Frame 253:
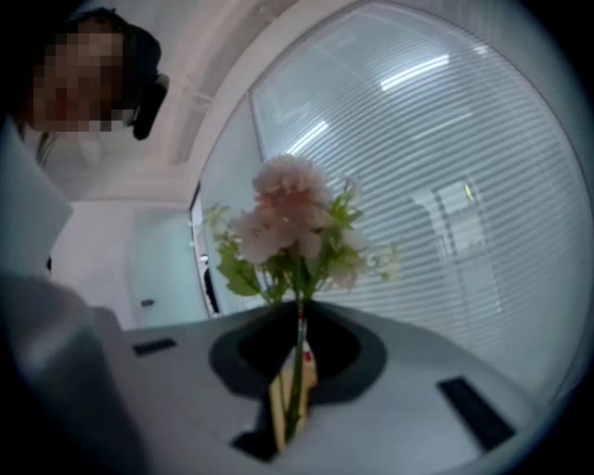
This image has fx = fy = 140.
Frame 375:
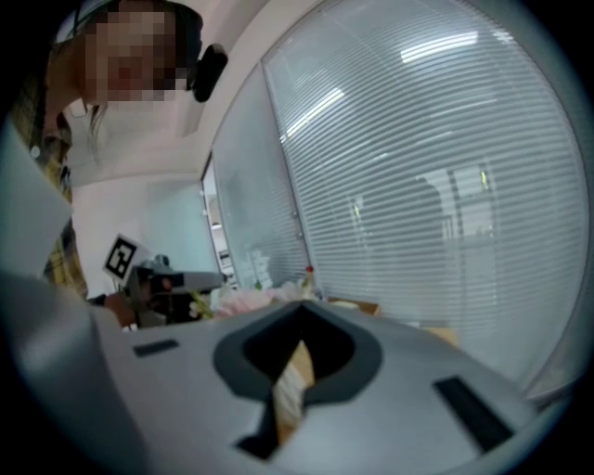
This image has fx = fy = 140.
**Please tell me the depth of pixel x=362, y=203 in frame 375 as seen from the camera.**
I'd say 43.1 centimeters.

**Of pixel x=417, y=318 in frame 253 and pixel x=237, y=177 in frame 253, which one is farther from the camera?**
Pixel x=237, y=177 in frame 253 is the more distant one.

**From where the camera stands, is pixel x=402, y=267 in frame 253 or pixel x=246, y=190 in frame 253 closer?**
Pixel x=402, y=267 in frame 253, it seems.

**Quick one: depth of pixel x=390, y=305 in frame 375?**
That's 40.5 centimeters.

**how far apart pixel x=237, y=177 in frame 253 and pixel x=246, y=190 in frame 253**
Best guess: 16.8 centimeters.

